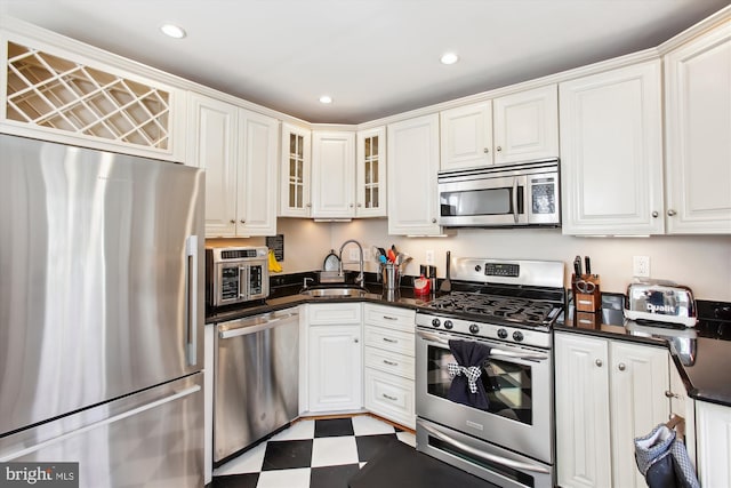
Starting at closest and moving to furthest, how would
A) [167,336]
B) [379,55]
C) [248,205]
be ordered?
[167,336]
[379,55]
[248,205]

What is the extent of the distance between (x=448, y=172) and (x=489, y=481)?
196cm

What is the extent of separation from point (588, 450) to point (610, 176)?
145 centimetres

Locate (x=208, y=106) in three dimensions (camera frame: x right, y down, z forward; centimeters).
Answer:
(-102, -89, 222)

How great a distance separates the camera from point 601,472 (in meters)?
1.69

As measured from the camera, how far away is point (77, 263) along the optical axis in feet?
4.52

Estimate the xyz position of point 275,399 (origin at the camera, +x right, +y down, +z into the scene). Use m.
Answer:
(-0.61, 1.06, 2.33)

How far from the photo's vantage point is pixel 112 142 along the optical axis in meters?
1.79

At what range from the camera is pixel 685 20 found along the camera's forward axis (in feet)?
5.56

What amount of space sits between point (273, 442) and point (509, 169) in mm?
2415

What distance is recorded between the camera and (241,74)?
2.26m

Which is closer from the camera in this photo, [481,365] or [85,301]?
[85,301]

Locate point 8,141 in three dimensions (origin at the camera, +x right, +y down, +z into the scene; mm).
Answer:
(-1296, -373, 1237)

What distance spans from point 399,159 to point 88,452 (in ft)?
8.12

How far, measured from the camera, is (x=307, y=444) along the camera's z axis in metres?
2.30

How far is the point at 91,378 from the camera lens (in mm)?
1417

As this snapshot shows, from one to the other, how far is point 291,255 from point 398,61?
6.08ft

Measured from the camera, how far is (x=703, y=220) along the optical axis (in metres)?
1.61

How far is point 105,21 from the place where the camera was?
169cm

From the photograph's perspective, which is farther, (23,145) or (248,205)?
(248,205)

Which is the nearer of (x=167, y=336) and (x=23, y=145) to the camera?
(x=23, y=145)

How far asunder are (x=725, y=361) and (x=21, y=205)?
2.72m

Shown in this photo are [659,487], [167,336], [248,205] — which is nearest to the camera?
[659,487]
